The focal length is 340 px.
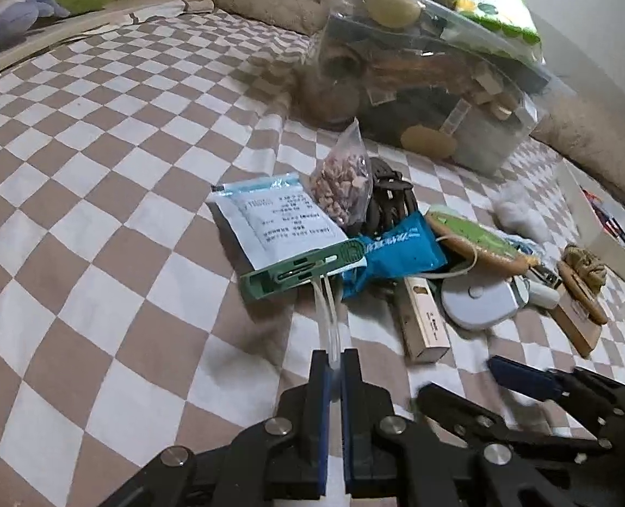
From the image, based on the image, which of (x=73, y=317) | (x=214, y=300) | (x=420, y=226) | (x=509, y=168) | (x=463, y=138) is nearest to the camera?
(x=73, y=317)

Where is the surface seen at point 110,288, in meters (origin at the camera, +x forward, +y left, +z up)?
(0.152, 0.107, -0.016)

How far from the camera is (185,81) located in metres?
0.356

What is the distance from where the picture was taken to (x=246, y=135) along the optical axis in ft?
1.031

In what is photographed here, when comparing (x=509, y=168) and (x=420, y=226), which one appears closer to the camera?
(x=420, y=226)

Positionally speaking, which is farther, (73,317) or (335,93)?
(335,93)

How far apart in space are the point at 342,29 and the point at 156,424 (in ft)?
1.278

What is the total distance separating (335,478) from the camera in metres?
0.123

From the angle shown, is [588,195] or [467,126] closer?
[467,126]

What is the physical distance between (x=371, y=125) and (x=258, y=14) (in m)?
0.564

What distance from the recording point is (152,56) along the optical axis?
38.2 cm

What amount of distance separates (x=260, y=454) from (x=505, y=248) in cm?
25.3

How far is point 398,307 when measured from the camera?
20.6 centimetres

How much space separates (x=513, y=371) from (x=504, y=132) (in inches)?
14.58

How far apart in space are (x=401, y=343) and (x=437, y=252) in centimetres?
5.9

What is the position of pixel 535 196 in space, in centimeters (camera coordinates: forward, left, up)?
(46.4, -37.0, 10.1)

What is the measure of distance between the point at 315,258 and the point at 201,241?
9.6cm

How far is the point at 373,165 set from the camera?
0.830ft

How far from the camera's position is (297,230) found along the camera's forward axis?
198mm

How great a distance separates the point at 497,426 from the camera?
4.64 inches

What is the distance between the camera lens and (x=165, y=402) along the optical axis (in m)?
0.125

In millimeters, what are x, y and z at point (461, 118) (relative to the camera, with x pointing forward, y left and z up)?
(390, -196, 185)

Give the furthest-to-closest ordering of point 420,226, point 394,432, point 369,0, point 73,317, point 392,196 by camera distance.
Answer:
point 369,0 → point 392,196 → point 420,226 → point 73,317 → point 394,432
